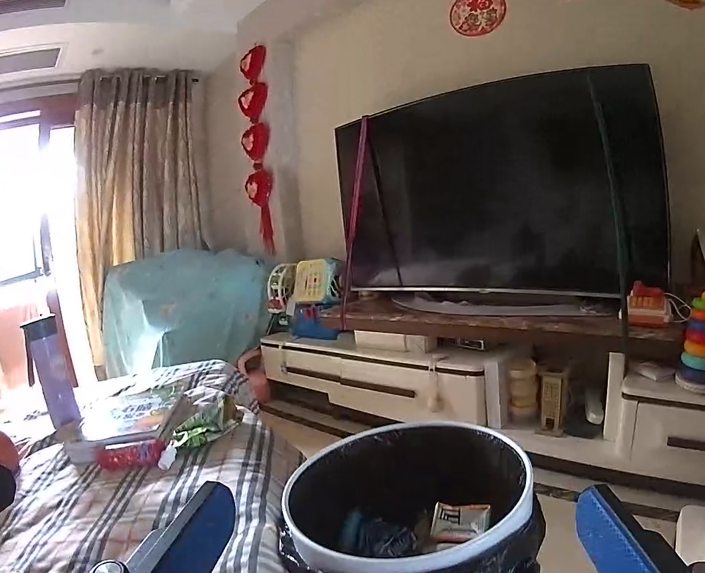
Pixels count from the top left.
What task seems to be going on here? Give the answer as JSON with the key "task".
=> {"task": "putting rubbish in a bin"}
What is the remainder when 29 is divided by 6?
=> The remainder is 5.
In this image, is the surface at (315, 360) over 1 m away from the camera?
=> Yes.
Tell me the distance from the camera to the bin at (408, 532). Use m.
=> Approximately 0.33 m.
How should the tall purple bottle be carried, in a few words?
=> Grip its body, keep it upright
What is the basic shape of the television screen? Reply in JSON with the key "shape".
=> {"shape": "rectangle"}
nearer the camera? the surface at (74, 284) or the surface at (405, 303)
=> The surface at (405, 303).
